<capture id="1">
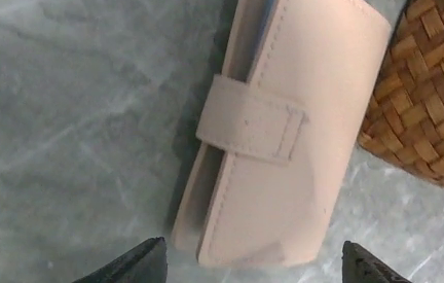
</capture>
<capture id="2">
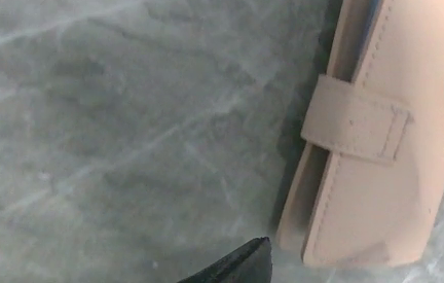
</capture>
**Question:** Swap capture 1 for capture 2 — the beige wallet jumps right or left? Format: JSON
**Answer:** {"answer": "right"}

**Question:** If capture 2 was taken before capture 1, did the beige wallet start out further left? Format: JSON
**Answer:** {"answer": "no"}

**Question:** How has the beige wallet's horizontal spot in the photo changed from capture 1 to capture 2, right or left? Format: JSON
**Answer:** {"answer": "right"}

